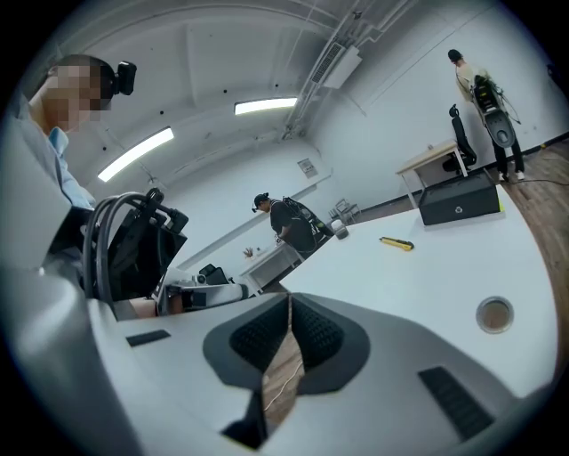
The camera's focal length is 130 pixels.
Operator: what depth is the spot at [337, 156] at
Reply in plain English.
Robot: It's about 10.9ft away.
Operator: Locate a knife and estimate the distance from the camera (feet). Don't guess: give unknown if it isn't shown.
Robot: [395, 243], 1.3ft
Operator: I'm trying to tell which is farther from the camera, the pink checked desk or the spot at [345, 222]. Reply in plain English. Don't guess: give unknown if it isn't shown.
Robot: unknown
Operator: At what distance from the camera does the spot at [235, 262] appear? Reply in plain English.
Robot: 8.8ft, roughly.
